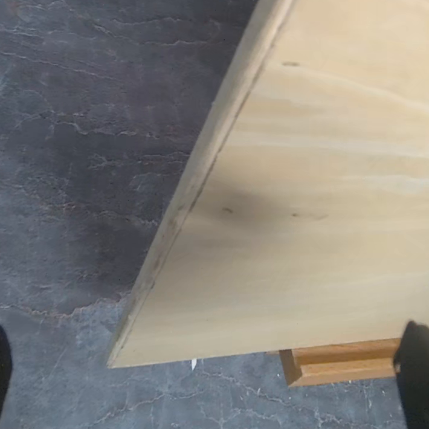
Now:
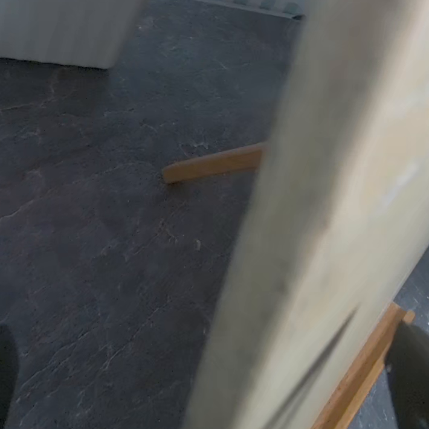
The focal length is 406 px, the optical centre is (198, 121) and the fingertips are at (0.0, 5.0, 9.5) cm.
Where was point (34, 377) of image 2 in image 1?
[154, 156]
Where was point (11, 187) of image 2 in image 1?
[195, 24]
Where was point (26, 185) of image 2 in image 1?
[205, 28]
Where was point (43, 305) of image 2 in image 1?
[181, 116]
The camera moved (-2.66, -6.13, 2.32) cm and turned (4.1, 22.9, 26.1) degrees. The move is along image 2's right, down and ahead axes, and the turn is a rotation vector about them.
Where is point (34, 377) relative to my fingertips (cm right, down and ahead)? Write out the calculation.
In image 1: (154, 156)
Lens distortion: small, but non-square pixels can throw off triangulation
Estimated depth ≈ 24.2 cm
Right of the camera ≈ -9.9 cm
Down from the camera ≈ 14.3 cm
From the fingertips = (right, down, depth) - fingertips = (-9.9, 14.3, 24.2) - (0.0, 5.0, 9.5) = (-9.9, 9.3, 14.7) cm
Between the fingers? no
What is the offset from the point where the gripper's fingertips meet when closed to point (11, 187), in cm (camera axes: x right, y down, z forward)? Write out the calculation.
In image 1: (195, 24)
Lens distortion: small, but non-square pixels can throw off triangulation
Estimated depth ≈ 30.2 cm
Right of the camera ≈ -14.0 cm
Down from the camera ≈ 4.6 cm
From the fingertips = (right, down, depth) - fingertips = (-14.0, 4.6, 30.2) - (0.0, 5.0, 9.5) = (-14.0, -0.4, 20.7) cm
Between the fingers? no
